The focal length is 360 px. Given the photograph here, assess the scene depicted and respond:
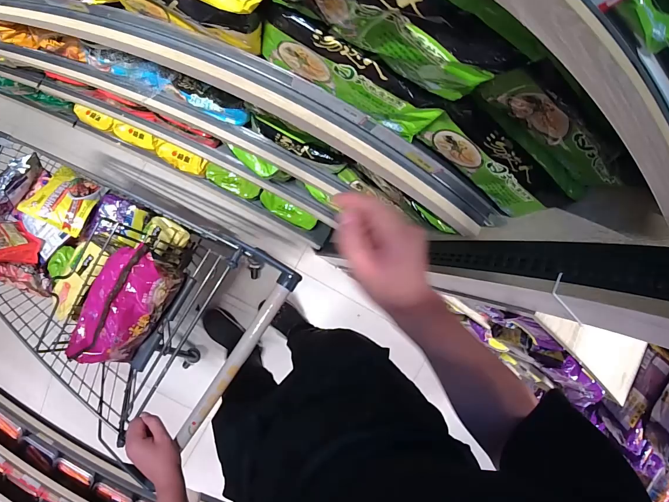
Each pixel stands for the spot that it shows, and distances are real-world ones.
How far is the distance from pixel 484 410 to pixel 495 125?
0.32 m

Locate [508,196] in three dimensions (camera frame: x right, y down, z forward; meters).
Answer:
(0.225, -0.073, 0.419)

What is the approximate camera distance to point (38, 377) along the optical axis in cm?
113.3

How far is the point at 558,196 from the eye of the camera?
1.210ft

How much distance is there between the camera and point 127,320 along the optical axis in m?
0.59

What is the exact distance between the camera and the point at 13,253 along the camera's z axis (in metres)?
0.63

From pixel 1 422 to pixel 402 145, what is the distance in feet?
5.93

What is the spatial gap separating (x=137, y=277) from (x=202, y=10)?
481 mm

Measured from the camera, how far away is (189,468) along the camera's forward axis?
1.32m

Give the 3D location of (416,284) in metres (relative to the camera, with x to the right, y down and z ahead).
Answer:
(0.088, 0.033, 0.378)

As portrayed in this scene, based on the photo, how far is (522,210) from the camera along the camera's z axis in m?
0.43

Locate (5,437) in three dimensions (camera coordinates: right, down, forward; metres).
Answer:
(-1.366, 0.788, 0.889)

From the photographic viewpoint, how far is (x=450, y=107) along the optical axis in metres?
0.34

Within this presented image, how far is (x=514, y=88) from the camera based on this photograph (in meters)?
0.26

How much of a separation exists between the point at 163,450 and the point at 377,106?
592 mm

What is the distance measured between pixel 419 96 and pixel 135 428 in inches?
25.00

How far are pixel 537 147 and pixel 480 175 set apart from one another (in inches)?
3.74

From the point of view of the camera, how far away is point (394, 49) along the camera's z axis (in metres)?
0.25
